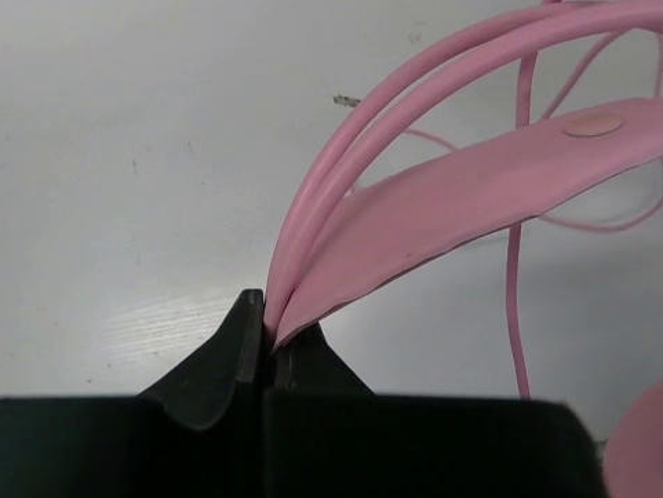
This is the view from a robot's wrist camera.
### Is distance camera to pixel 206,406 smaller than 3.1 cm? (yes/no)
no

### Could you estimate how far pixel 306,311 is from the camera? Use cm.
Close to 11.1 cm.

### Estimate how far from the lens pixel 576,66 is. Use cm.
Looks like 56.5 cm.

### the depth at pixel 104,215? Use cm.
56.9 cm, roughly.

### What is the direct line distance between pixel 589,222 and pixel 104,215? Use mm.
It's about 500 mm.

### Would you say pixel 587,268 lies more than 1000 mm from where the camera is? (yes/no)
no

